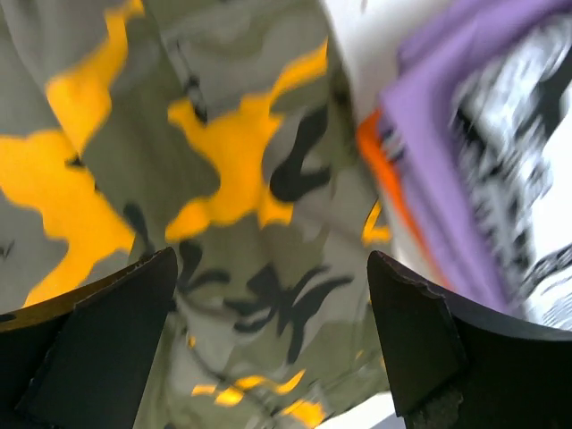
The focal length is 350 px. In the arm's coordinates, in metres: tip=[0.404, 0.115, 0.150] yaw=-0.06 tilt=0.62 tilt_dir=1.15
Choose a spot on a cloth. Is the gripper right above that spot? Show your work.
Cloth: at (185, 125)
Going straight down, the gripper lands at: (238, 190)
Error right in the picture ≈ -0.035 m
Error up in the picture ≈ 0.049 m
Picture right, in the arm's axes = (cos(yaw), sin(yaw)) = (cos(-0.06), sin(-0.06)) = (0.998, -0.060)
Picture up, in the arm's axes = (-sin(yaw), cos(yaw)) = (0.060, 0.998)
Move = error right · picture right + error up · picture up = -0.035 · (0.998, -0.060) + 0.049 · (0.060, 0.998) = (-0.032, 0.051) m
Target = tip + move = (0.404, 0.115) + (-0.032, 0.051) = (0.372, 0.166) m
Distance to move = √((-0.032)² + 0.051²) = 0.060 m
Lined up (within 0.02 m)? 0.060 ≥ 0.02, so no
